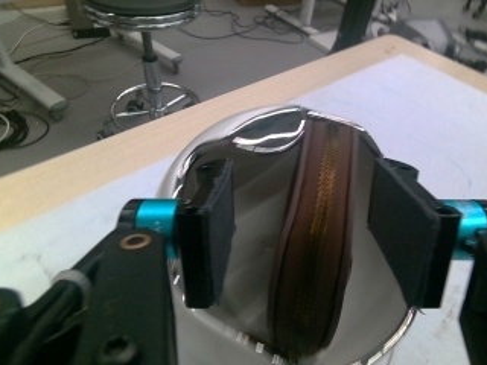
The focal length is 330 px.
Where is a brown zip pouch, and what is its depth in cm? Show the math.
Position in the image: (312, 259)
Opposite edges: (281, 233), (350, 248)
Size in pixels = sqrt((350 - 281)**2 + (248 - 233)**2) = 71 px
Real size ~ 2.3 cm
Depth = focal length * real size / size in pixels = 330 * 2.3 / 71 = 10.7 cm
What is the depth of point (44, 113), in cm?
125.4
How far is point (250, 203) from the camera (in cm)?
13.2
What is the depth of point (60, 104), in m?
1.227
